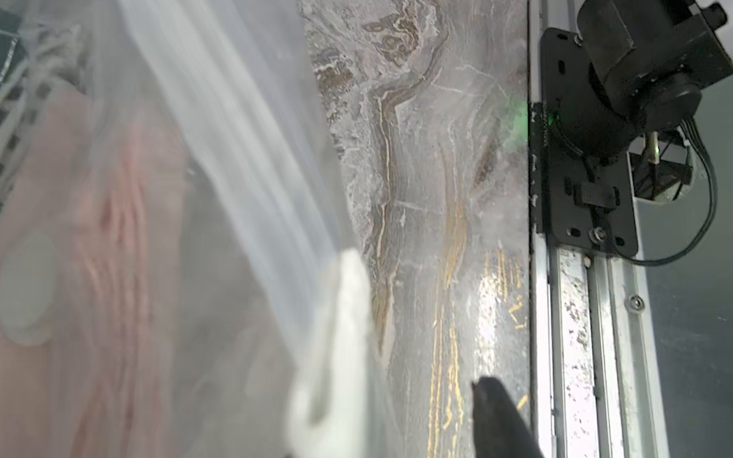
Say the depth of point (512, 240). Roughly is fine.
341 millimeters
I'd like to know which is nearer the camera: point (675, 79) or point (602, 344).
Point (675, 79)
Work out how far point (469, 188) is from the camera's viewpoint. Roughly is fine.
349 millimeters
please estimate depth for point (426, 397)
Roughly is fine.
303 millimeters
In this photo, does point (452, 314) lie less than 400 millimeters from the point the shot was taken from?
Yes
